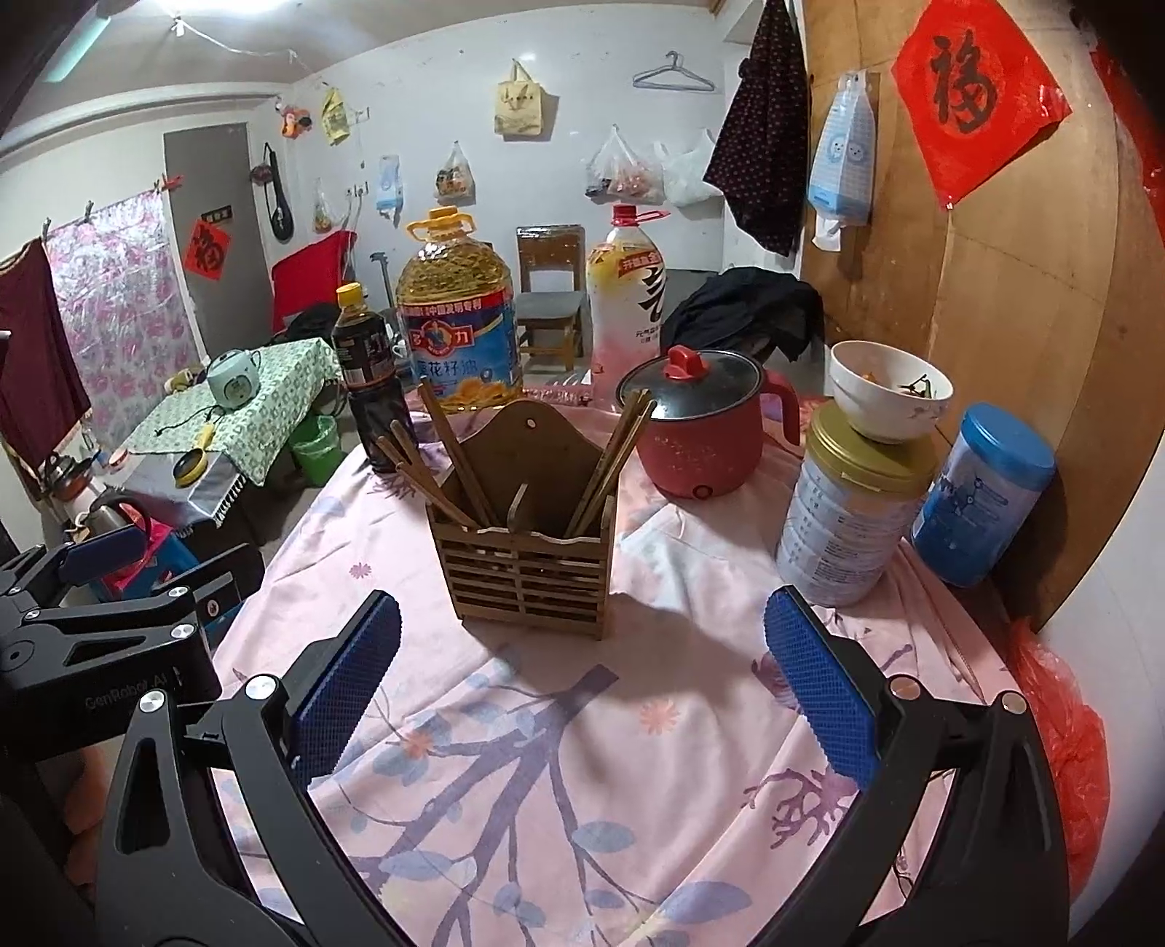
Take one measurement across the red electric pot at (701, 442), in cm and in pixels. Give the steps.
True span: about 17.3 cm
Opposite edges: (673, 347), (746, 478)
Span in the image = sqrt((746 - 673)^2 + (478 - 347)^2) = 150 px
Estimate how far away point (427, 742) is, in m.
0.302
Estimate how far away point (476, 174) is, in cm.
210.6
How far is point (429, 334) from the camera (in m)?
0.564
